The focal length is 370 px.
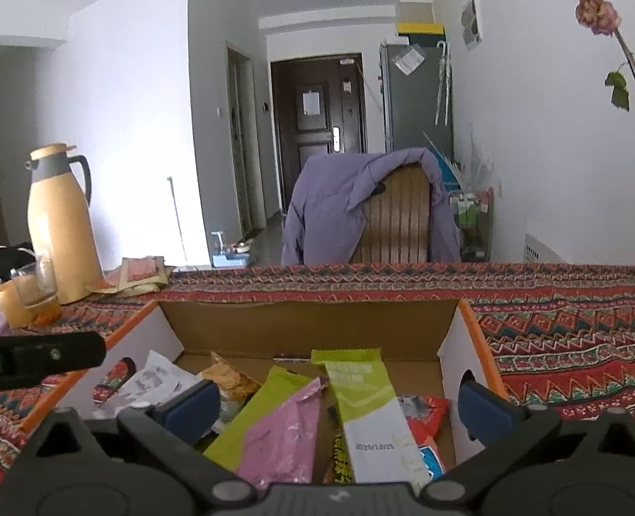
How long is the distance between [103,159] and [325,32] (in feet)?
10.218

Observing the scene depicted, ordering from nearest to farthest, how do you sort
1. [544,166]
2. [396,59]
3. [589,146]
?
[589,146] < [544,166] < [396,59]

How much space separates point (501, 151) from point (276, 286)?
5.220 feet

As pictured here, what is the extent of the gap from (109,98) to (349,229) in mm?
2658

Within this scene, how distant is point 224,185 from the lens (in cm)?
323.1

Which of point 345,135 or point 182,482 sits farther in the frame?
point 345,135

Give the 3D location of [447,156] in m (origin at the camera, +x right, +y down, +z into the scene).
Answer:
(1.058, -0.866, 2.829)

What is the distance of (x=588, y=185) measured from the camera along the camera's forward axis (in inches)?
34.06

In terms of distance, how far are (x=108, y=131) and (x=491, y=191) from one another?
9.640 feet

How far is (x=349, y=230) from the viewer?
1.171 meters

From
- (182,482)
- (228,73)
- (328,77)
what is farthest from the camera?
(328,77)

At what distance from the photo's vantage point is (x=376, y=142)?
451.8cm

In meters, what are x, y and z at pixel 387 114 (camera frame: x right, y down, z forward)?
(0.561, -1.205, 2.834)

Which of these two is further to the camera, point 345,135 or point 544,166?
point 345,135

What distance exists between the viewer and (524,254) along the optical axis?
1394mm

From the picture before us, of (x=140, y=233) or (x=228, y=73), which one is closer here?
(x=140, y=233)

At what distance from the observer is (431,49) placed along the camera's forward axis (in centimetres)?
254.9

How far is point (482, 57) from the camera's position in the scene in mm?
1741

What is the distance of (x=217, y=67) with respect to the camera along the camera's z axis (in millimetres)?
2947

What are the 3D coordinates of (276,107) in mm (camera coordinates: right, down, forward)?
(-562, -2000, 4551)

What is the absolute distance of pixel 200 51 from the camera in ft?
8.524

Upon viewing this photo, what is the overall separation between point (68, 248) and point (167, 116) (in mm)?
2369

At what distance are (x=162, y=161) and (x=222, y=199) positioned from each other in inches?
26.95
